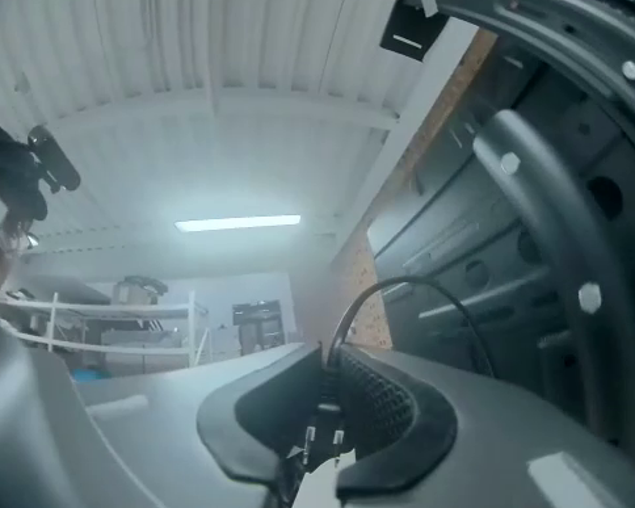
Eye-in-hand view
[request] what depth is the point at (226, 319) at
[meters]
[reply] around 3.105 m
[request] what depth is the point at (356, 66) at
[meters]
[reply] around 1.063 m
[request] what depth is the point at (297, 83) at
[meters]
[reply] around 1.155 m
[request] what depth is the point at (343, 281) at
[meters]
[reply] around 2.720 m
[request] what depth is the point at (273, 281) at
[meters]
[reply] around 3.500 m
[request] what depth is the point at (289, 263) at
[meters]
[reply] around 3.534 m
